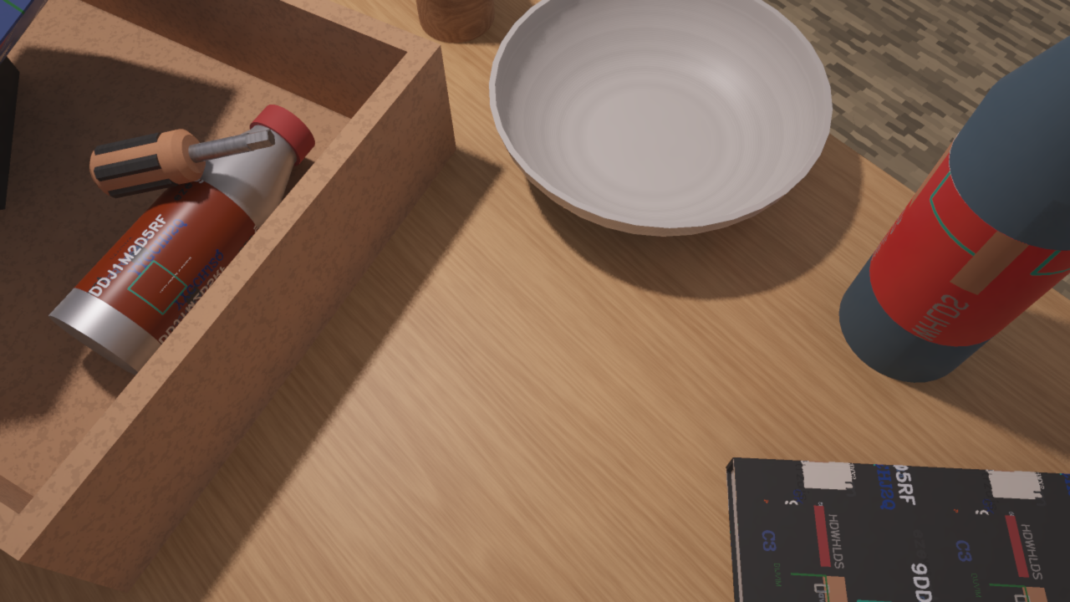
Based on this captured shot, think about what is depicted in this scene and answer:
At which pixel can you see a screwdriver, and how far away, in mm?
[164,160], 335 mm

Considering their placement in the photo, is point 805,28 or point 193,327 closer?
point 193,327

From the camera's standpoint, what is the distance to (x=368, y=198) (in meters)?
0.357

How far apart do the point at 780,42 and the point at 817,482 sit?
23.2cm

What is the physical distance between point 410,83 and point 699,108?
169 millimetres

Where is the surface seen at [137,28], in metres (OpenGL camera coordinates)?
(-0.239, 0.163, -0.465)

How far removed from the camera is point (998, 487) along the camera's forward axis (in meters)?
0.318

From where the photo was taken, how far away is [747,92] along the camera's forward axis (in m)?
0.425

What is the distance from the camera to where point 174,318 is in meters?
0.344

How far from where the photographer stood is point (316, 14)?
367 millimetres

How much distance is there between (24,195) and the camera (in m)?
0.408

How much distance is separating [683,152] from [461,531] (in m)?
0.227

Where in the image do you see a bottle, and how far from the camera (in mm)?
(181, 247), 343 mm

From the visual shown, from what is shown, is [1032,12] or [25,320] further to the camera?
[1032,12]

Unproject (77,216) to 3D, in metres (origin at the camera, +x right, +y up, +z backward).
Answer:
(-0.237, 0.044, -0.401)

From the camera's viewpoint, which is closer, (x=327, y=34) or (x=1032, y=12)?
(x=327, y=34)

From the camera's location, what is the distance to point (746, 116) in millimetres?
421

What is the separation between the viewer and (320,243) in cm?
33.6

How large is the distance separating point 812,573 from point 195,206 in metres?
0.305
